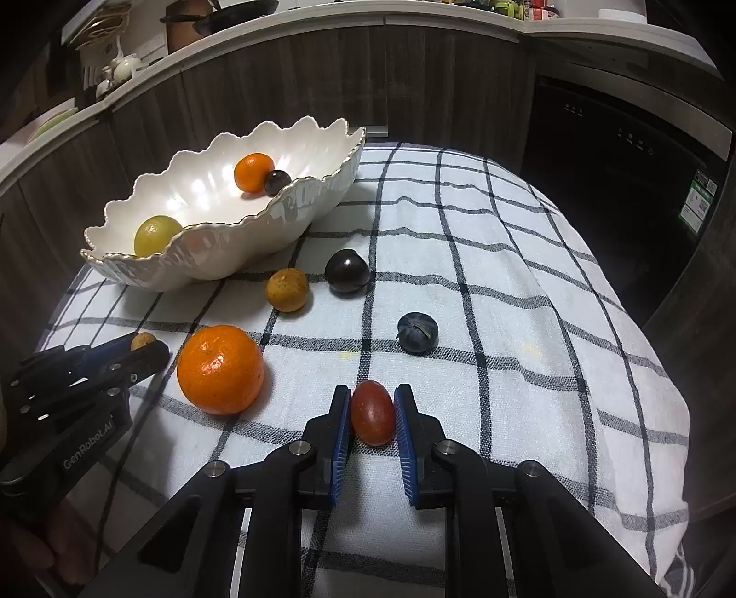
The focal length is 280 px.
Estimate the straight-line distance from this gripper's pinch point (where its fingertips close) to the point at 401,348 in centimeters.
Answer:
3.0

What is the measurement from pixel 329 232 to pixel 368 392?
15.2cm

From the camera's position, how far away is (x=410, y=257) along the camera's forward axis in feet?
0.637

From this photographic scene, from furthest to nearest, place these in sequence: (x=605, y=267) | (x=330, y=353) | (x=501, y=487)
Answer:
(x=605, y=267)
(x=330, y=353)
(x=501, y=487)

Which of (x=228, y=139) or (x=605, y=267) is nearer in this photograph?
(x=228, y=139)

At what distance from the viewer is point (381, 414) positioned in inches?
4.23

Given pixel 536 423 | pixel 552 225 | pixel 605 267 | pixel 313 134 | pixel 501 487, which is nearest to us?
pixel 501 487

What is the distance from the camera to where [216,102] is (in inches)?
21.80

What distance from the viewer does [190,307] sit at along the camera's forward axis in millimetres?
178

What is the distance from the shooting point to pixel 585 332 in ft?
0.445

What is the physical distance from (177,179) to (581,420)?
440 millimetres

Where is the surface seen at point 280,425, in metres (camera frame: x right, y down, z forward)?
(-0.043, 0.051, 0.122)

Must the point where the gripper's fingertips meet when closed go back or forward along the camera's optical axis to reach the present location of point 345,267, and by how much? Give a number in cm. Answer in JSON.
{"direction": "forward", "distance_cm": 3.5}

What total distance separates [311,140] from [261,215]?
20.4cm

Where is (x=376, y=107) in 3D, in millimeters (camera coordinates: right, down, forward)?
(13, -562, 612)

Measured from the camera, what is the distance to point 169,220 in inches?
6.95

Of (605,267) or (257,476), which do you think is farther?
(605,267)

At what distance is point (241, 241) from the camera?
0.478ft

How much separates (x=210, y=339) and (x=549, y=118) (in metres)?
0.792

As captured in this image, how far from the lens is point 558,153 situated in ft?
1.561

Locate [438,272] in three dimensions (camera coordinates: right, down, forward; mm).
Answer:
(44, -29, 181)

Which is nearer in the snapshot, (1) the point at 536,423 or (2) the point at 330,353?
(1) the point at 536,423

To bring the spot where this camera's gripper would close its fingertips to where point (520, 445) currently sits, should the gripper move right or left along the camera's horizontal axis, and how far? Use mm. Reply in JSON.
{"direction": "right", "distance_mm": 65}

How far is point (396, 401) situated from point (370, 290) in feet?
0.270

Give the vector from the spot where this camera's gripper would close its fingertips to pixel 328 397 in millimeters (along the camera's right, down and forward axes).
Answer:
(-22, 2, 2)

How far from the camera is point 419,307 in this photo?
164 millimetres

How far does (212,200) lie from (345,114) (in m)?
0.553
